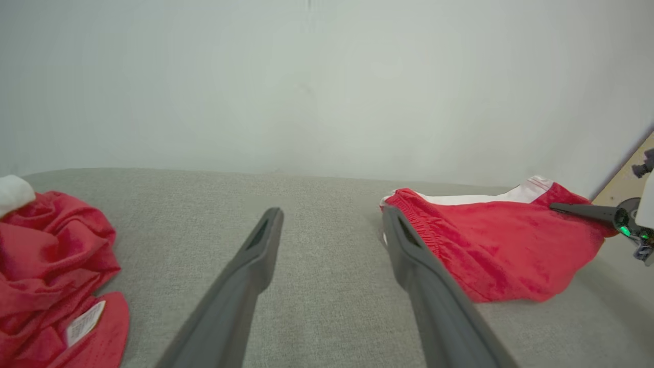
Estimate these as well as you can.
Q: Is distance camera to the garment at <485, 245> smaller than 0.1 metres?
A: no
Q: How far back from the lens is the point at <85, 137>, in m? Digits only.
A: 0.514
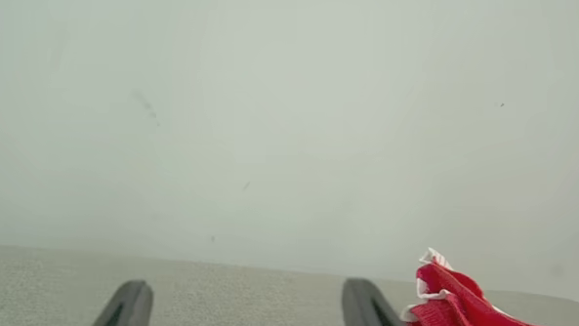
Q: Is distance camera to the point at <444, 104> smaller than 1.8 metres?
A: yes
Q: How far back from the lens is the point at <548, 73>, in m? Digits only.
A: 0.814
